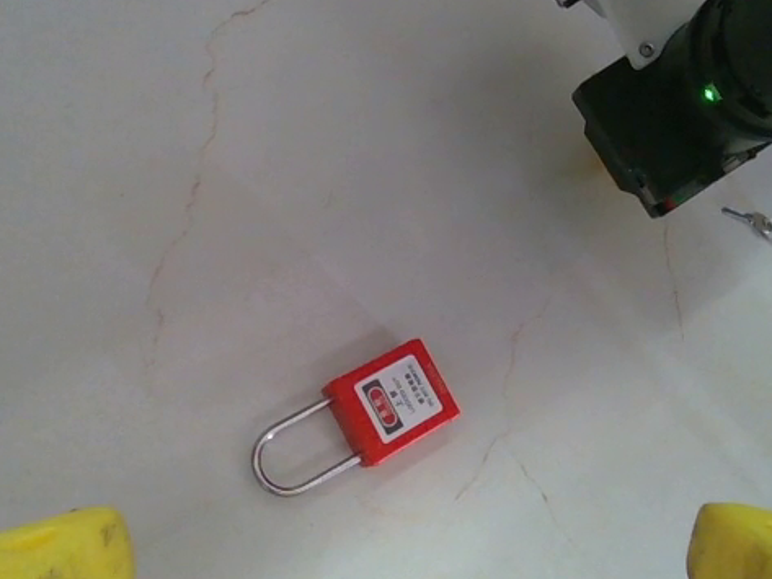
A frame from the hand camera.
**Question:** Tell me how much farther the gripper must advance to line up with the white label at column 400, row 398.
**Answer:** about 0.155 meters

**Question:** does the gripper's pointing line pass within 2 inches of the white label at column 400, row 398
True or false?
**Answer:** false

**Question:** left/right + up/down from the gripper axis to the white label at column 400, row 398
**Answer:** left: 0.002 meters / down: 0.081 meters

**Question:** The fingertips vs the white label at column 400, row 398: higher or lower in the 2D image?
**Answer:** lower

